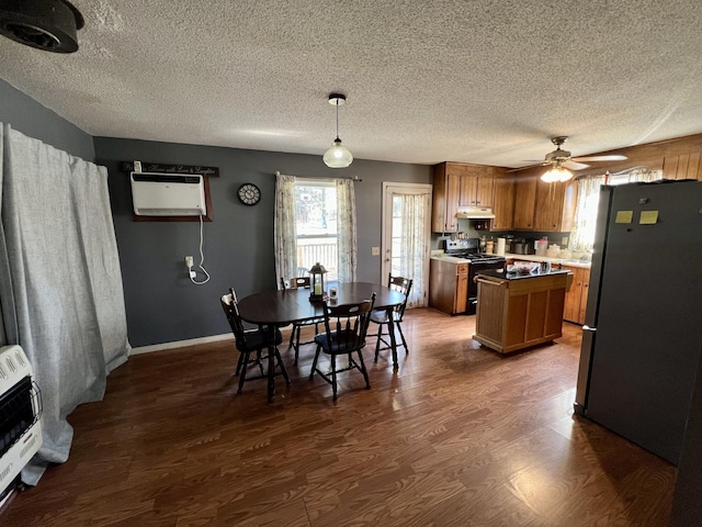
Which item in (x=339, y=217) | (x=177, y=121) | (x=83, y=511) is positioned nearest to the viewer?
(x=83, y=511)

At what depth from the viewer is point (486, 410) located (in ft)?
7.81

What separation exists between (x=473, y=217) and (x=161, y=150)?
179 inches

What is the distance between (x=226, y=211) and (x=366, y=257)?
2119 millimetres

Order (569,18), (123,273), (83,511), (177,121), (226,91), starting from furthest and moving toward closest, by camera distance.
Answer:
(123,273)
(177,121)
(226,91)
(83,511)
(569,18)

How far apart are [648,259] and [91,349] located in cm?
437

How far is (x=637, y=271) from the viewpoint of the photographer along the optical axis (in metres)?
1.96

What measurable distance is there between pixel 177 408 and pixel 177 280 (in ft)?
5.40

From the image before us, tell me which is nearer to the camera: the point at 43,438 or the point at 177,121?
the point at 43,438

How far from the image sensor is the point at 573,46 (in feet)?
4.91

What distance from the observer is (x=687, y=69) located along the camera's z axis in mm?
1722

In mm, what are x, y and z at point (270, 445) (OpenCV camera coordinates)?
(-560, 1262, 2035)

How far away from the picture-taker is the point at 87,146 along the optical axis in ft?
9.77

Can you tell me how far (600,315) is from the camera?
7.18 ft

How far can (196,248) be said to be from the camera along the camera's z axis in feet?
11.8

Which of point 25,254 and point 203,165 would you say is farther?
point 203,165

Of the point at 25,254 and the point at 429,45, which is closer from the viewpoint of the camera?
the point at 429,45

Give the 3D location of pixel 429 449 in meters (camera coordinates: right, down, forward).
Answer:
(0.53, 1.26, 1.98)

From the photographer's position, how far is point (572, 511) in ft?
5.11

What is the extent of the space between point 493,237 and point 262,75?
503 cm

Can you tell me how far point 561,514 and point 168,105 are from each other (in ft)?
12.1

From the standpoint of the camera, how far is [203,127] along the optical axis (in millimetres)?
2850

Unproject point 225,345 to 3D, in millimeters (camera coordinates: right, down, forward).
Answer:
(-1573, 1024, 3668)
